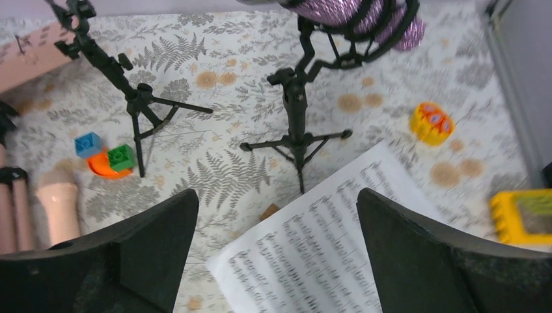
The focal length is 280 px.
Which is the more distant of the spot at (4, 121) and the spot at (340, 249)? the spot at (4, 121)
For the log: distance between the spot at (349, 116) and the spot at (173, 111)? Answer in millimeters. around 286 mm
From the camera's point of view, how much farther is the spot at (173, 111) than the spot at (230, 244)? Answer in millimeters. around 100 mm
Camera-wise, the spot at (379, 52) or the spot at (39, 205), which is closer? the spot at (379, 52)
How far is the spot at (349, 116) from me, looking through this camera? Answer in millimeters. around 463 mm
